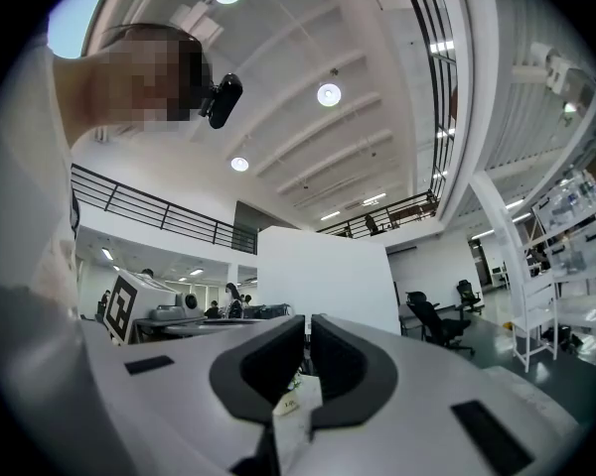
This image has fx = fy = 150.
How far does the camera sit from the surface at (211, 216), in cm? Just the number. 447.7
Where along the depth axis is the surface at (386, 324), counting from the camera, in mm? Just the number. 2290
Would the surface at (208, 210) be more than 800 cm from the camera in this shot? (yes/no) no
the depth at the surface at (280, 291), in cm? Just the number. 400.2
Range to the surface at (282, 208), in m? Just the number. 7.027
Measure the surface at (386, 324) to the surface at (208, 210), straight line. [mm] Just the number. 5613
